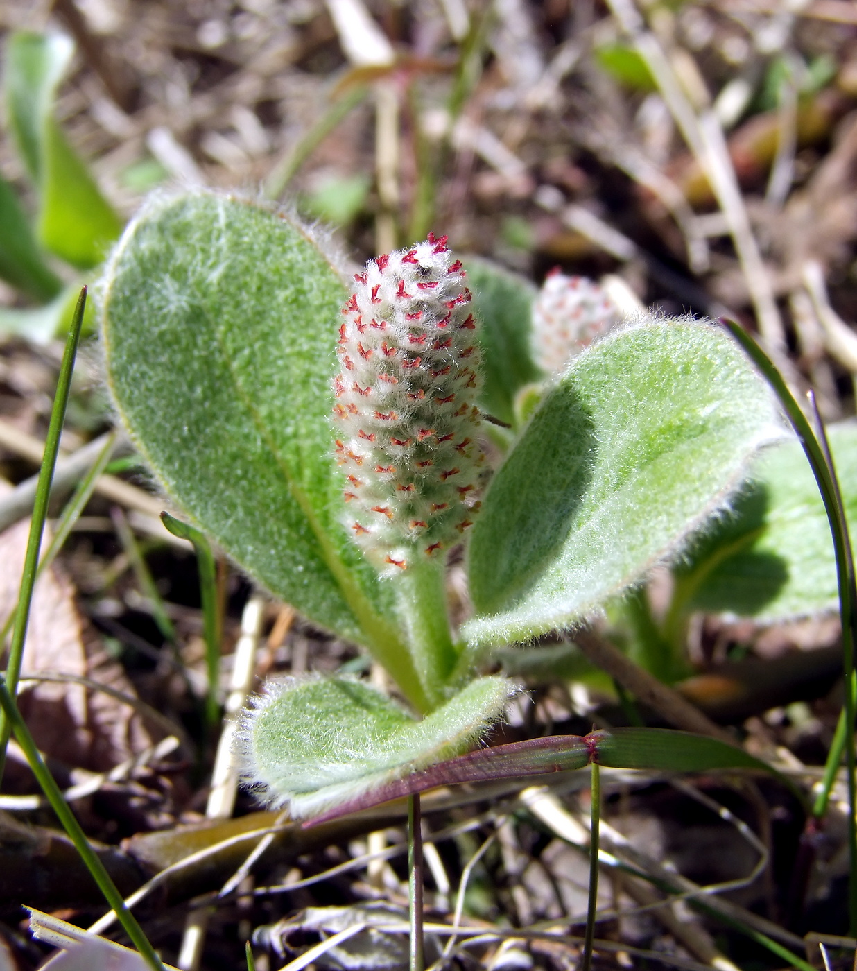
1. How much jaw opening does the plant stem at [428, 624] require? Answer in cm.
0.4 cm
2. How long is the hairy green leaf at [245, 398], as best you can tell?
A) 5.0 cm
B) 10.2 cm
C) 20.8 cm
A) 5.0 cm
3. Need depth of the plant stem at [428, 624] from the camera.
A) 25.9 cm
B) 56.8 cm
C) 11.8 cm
C) 11.8 cm
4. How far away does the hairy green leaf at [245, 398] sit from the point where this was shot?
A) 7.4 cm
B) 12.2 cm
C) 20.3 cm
B) 12.2 cm
